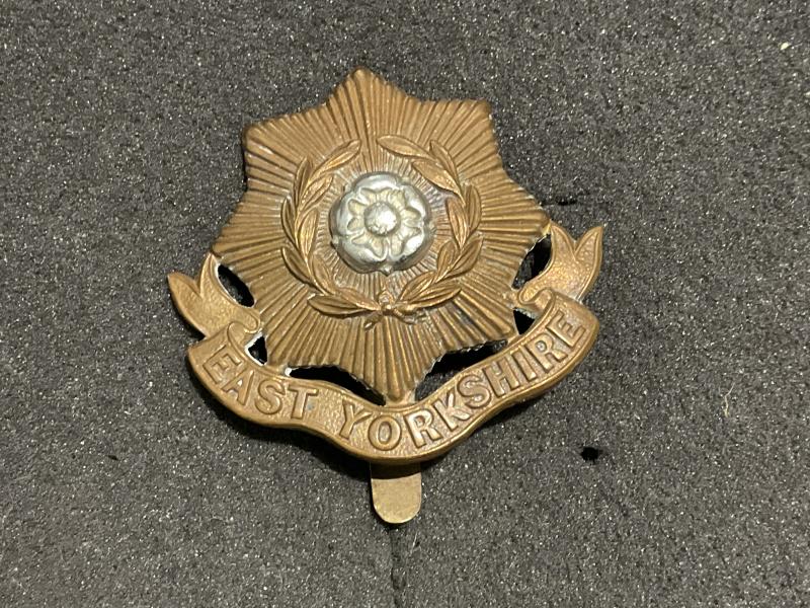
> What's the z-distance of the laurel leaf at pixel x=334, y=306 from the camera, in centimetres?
Maybe 12.9 centimetres.
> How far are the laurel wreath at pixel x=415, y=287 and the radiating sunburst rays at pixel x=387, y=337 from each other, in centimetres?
It comes to 0.6 centimetres.
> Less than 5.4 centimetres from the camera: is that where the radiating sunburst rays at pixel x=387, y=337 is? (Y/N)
N.
